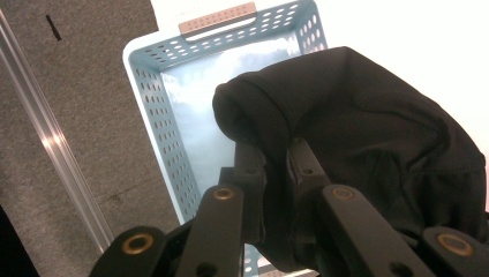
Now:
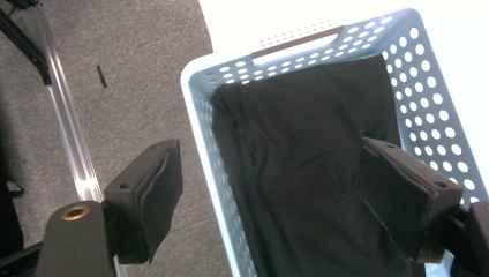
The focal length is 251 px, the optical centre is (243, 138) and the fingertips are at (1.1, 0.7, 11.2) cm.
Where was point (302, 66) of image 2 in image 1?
[233, 40]
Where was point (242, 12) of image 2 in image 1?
out of view
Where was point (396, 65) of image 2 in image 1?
[307, 42]
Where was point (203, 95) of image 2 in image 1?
[148, 67]
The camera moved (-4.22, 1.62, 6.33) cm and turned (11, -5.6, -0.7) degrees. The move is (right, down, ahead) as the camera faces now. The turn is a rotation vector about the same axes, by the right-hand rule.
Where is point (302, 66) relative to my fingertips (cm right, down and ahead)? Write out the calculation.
Match in image 1: (233, 40)
Lens distortion: small
Without the rotation = (233, 40) rotated by (-11, 5.6, 0.7) degrees = (258, 92)
Parallax in x = 258 - 302 = -44 px
Pixels from centre = 258 - 243 = 15 px
Depth = (focal length * move right - pixels from centre * move ahead) / parallax = (251 * (-4.22) - 15 * 6.33) / (-44) = (-1059.22 - 94.95) / (-44) = -1154.17 / (-44) = 26.2 cm
Right of the camera = (x - centre x) * depth / focal length = (302 - 243) * 26.2 / 251 = 6.2 cm
Down from the camera = (y - centre y) * depth / focal length = (66 - 138) * 26.2 / 251 = -7.5 cm
From the fingertips = (right, down, depth) - fingertips = (6.2, -7.5, 26.2) - (1.1, 0.7, 11.2) = (5.1, -8.2, 15.0) cm
If I closed now, would that point be between the fingertips? no
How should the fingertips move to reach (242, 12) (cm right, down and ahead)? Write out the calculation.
Match in image 1: out of view, so can't triangulate
Depth by eye ~ 29.3 cm
Right of the camera = (x - centre x) * depth / focal length = (242 - 243) * 29.3 / 251 = -0.1 cm
Down from the camera = (y - centre y) * depth / focal length = (12 - 138) * 29.3 / 251 = -14.7 cm
From the fingertips = (right, down, depth) - fingertips = (-0.1, -14.7, 29.3) - (1.1, 0.7, 11.2) = (-1.2, -15.4, 18.1) cm
If I closed now, would that point be between the fingertips? no
